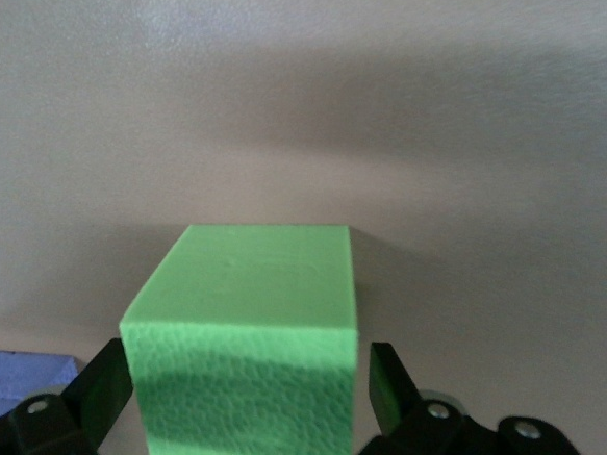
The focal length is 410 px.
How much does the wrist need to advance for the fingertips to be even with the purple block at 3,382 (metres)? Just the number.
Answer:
0.011
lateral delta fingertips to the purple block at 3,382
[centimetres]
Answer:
left: 11.1
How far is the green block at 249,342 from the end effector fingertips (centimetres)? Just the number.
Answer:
7.2
